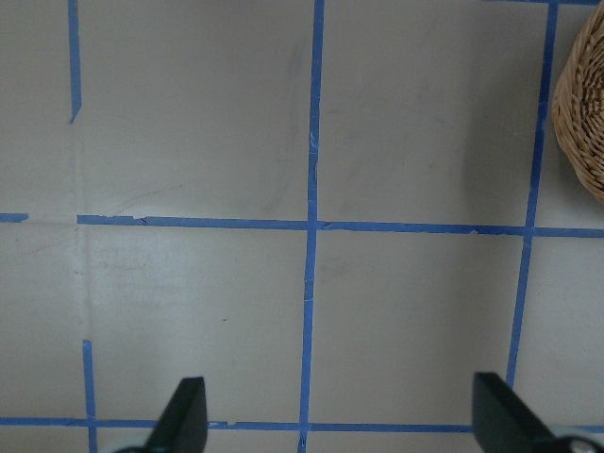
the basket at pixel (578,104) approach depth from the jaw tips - 23.9 centimeters
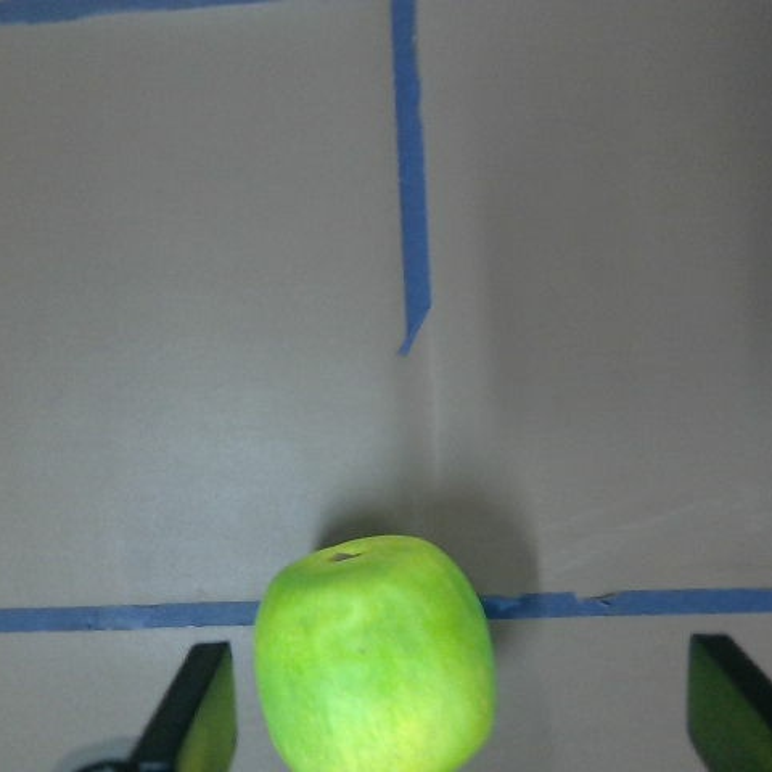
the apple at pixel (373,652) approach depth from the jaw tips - 7.3 centimeters
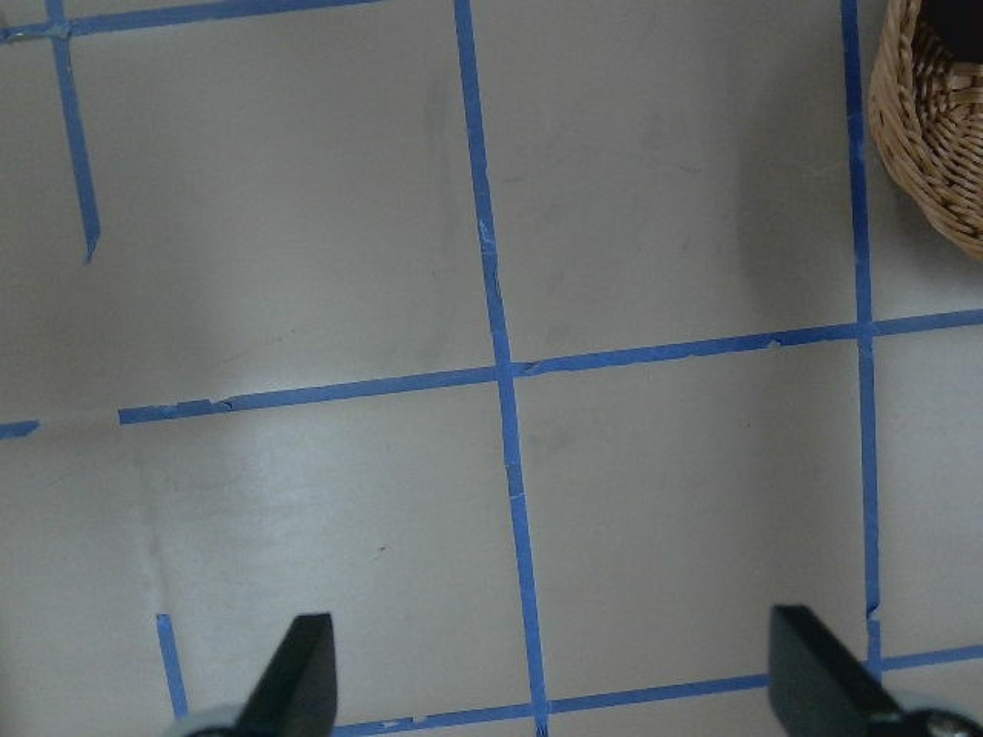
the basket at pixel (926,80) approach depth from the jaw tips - 29.2 centimeters
